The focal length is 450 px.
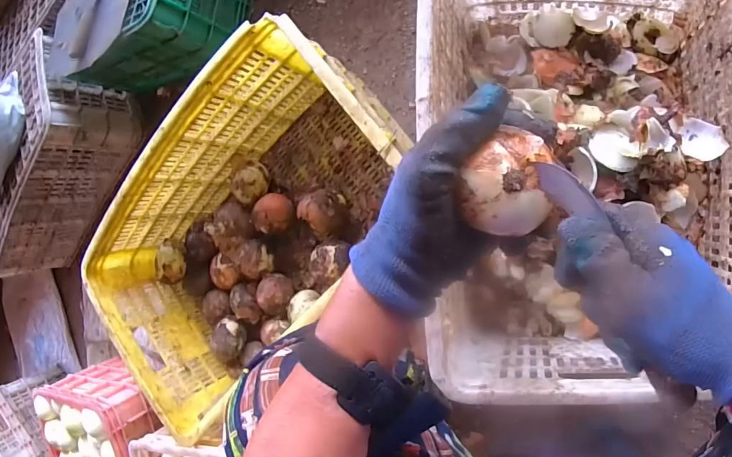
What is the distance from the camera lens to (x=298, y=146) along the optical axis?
0.789 m

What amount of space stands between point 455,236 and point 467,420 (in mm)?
559

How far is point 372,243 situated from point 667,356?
175 mm

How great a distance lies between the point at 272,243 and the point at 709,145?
68.8 cm

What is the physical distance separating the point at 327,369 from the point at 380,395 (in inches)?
1.43

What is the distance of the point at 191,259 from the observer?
31.32 inches

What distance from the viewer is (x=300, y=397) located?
259 mm

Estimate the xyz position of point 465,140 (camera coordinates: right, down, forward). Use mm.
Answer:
(51, -47, 231)

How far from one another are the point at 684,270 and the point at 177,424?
0.693m

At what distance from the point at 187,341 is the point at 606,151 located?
71.0 centimetres

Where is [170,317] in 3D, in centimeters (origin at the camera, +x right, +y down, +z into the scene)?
(-37.4, 14.2, 76.5)

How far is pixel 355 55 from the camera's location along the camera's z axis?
2.501ft

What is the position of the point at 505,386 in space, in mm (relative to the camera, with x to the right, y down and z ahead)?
(136, 156, 406)

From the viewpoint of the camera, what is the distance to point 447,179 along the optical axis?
0.782ft

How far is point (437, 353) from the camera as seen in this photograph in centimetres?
41.9

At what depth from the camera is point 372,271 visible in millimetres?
260

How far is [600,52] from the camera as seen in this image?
558mm

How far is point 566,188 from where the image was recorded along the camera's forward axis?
223mm
